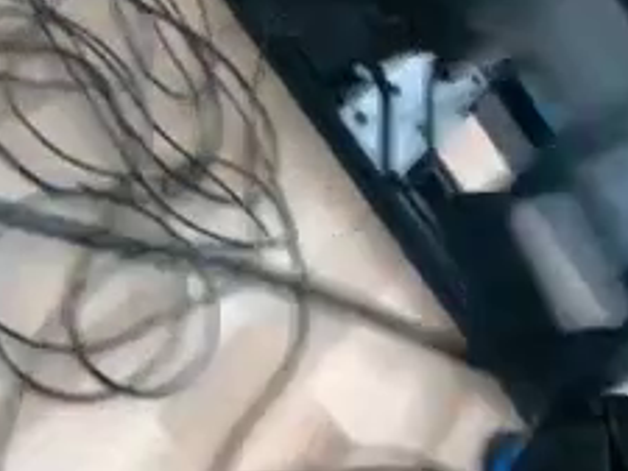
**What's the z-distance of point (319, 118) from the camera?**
22.1 in.

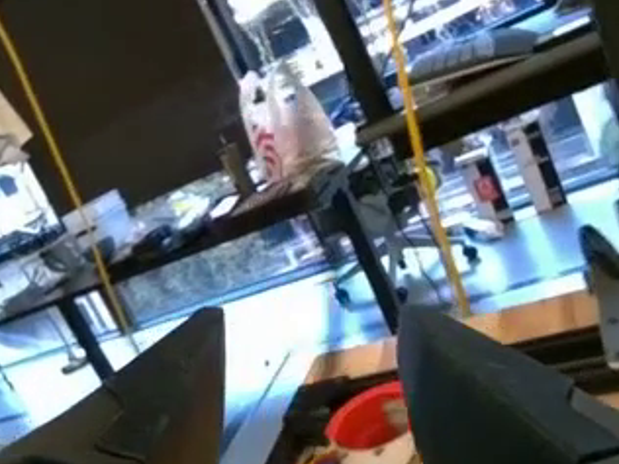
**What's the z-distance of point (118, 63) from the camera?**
131.5 in.

